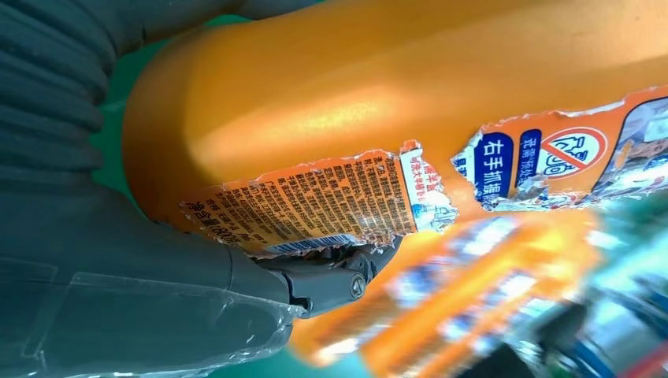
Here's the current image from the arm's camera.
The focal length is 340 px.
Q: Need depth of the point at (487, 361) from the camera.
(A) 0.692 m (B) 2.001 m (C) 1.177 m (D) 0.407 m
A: (A)
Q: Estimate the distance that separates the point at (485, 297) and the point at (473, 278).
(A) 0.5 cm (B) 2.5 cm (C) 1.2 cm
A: (B)
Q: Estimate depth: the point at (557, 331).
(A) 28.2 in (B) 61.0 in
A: (A)
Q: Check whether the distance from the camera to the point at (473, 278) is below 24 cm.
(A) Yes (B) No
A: (B)
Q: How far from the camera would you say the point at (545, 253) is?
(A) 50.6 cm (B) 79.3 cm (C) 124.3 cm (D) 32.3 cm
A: (D)
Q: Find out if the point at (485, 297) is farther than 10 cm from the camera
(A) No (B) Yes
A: (B)
